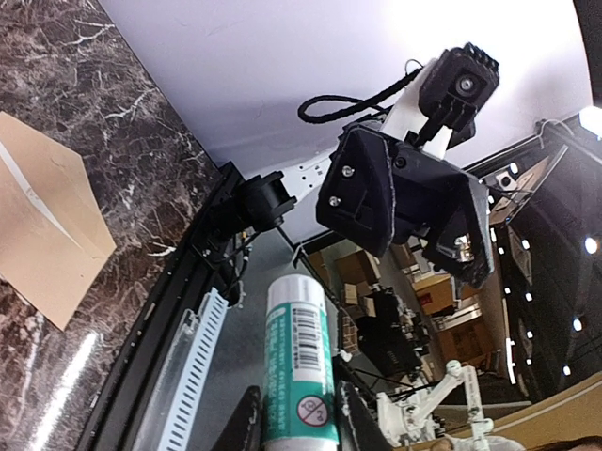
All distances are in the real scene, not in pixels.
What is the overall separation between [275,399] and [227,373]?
0.401 metres

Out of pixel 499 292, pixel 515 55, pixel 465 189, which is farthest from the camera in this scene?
pixel 499 292

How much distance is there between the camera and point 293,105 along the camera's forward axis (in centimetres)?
65.9

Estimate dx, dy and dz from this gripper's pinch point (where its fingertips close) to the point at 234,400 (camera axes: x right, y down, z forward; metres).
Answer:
(-0.088, 0.200, 0.327)

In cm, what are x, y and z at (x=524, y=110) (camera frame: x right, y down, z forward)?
(54.5, -27.4, 59.2)

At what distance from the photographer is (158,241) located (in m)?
0.430

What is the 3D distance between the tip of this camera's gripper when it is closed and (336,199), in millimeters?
128

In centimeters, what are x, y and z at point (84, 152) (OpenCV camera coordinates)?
(-27.7, -9.8, 35.8)

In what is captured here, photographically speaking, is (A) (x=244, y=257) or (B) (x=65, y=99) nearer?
(B) (x=65, y=99)

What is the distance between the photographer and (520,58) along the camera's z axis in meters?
0.528

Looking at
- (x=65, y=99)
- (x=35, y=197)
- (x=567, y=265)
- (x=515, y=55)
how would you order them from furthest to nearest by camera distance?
(x=567, y=265), (x=515, y=55), (x=65, y=99), (x=35, y=197)

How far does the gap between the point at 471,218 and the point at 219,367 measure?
15.37 inches

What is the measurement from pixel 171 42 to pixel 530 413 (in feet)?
8.857

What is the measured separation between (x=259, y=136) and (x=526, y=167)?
658 millimetres

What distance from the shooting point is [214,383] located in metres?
0.402

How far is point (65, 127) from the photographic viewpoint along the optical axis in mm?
338

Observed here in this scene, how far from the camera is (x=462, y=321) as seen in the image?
5.021 meters

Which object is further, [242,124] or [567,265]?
[567,265]

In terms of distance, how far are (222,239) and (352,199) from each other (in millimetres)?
402

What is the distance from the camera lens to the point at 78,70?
38.5 cm

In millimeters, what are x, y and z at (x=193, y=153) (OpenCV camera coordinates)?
(-197, -144, 607)

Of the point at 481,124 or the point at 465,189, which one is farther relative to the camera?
the point at 481,124

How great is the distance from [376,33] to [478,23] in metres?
0.229

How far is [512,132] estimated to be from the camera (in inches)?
24.64

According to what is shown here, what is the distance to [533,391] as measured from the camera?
3892 millimetres

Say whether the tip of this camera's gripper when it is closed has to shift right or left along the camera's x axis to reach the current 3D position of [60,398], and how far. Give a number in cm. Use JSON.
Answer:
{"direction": "left", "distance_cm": 21.7}

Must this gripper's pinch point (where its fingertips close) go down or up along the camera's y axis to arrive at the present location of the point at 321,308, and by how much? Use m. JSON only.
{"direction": "up", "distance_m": 0.023}
